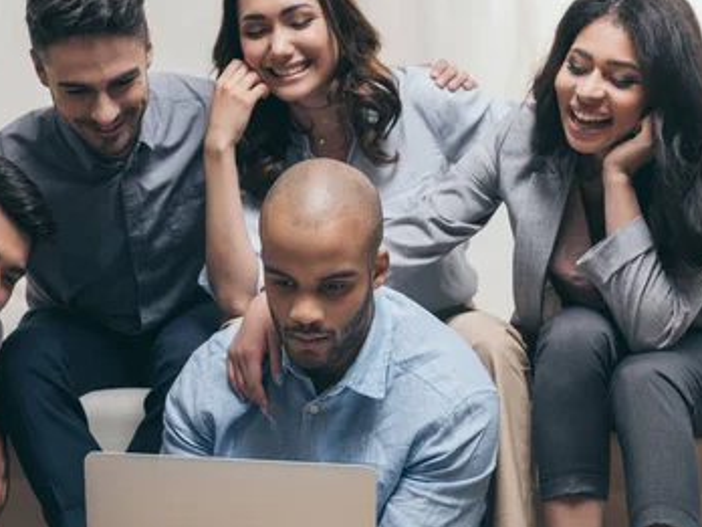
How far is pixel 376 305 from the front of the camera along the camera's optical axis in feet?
5.42

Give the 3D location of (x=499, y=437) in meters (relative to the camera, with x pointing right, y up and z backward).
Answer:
(0.20, -0.23, -1.81)

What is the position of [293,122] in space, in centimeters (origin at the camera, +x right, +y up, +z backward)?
(-9, 22, -214)

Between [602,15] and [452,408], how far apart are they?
0.64 metres

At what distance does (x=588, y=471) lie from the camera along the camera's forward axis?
1794 mm

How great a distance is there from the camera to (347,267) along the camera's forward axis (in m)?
1.53

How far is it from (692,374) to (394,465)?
0.49m

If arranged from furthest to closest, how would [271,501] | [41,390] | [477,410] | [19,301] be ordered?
1. [19,301]
2. [41,390]
3. [477,410]
4. [271,501]

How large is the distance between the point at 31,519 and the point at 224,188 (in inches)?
24.7

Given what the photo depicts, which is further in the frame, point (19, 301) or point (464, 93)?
point (19, 301)

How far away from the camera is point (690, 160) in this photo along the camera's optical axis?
1.85 meters

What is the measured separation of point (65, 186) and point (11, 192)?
36 cm

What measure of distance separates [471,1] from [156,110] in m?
1.15

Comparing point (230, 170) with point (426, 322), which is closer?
point (426, 322)

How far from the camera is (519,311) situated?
2.03m

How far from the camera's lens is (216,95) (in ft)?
6.70

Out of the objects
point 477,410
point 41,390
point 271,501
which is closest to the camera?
point 271,501

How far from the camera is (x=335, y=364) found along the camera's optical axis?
1607mm

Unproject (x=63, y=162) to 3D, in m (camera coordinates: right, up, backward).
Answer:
(-0.44, 0.16, -2.08)

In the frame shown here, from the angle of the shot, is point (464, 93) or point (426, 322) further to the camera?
point (464, 93)

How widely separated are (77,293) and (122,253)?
0.10 meters

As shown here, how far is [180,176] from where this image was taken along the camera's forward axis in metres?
2.12

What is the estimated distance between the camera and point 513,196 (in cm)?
197
